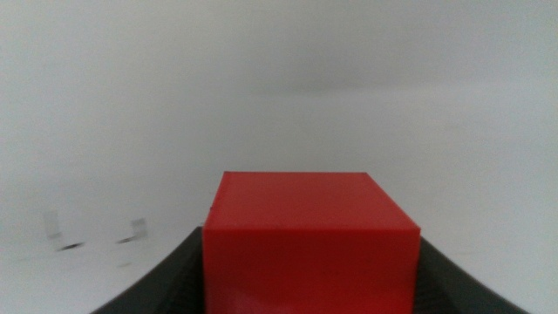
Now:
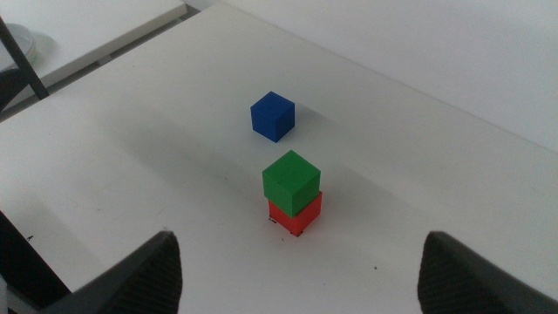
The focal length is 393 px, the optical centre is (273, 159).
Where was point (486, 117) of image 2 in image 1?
out of view
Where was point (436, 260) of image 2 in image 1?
on the gripper
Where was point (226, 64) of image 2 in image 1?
out of view
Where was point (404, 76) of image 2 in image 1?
out of view
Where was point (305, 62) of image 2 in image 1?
out of view
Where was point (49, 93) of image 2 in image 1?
out of view
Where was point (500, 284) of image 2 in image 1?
on the gripper
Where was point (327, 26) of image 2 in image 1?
out of view
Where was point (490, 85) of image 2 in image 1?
out of view
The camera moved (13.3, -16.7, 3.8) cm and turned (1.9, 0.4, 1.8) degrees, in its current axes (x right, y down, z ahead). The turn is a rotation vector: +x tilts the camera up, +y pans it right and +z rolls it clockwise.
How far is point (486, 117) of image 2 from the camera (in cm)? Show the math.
In image 1: out of view, so can't triangulate
Depth ~ 62.4 cm
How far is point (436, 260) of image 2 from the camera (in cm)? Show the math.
In image 1: it moves with the camera, so can't triangulate
Depth ~ 10.5 cm
